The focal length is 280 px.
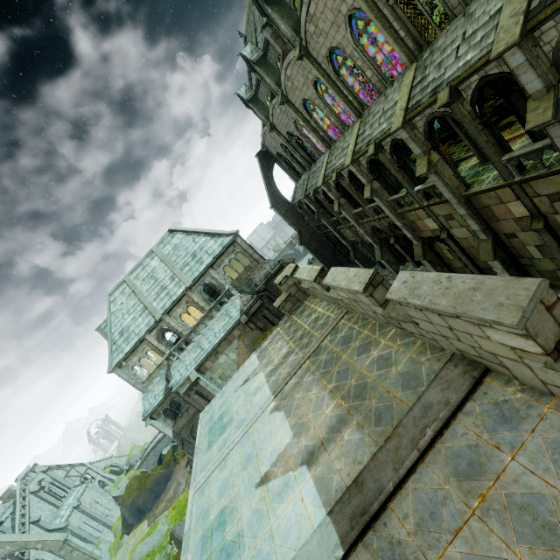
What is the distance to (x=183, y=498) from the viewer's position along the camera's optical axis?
18234 mm

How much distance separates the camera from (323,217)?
109 ft

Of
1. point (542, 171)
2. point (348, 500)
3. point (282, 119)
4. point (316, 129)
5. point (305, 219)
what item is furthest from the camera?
point (305, 219)

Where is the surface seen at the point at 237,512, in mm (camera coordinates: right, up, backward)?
(-1110, -6077, -7324)

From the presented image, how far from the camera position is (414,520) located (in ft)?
14.2

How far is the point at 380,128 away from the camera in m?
17.6

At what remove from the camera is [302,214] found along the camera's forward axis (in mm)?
38406

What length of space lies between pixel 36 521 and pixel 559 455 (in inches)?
2152

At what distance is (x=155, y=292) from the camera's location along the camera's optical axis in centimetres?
2956

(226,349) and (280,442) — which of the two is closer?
(280,442)

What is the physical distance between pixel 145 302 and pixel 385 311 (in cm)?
2798

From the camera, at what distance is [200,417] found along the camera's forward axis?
1440 cm

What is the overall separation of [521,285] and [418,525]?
12.6ft

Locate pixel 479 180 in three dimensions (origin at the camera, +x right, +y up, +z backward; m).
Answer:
(11.19, 5.56, -15.67)

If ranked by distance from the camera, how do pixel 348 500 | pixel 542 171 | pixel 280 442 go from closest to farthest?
pixel 348 500, pixel 280 442, pixel 542 171

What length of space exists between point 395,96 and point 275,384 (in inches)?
679

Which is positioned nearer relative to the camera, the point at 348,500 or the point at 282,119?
the point at 348,500

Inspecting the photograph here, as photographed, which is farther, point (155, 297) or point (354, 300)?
point (155, 297)

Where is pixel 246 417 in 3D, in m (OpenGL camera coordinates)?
(-1.28, -5.24, -10.64)

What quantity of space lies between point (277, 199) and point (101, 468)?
58.4 meters

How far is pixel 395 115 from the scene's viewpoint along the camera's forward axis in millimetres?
15695

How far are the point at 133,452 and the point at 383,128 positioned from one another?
65.0m

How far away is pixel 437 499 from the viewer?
4.28m
